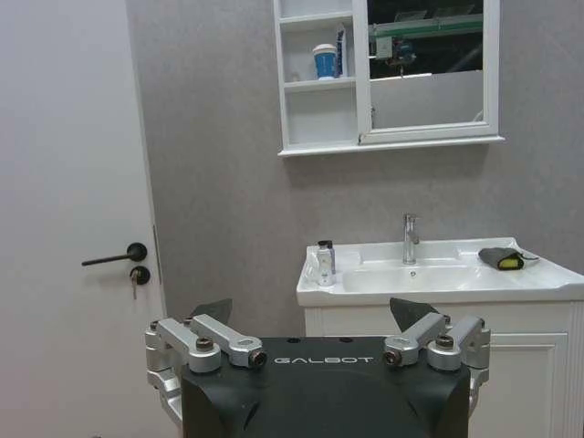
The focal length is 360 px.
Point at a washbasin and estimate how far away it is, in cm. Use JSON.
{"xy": [449, 273], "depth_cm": 124.3}
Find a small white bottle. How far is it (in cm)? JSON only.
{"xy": [323, 255], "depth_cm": 110.5}
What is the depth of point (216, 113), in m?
1.361
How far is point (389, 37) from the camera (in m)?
1.191
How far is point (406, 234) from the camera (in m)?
1.301
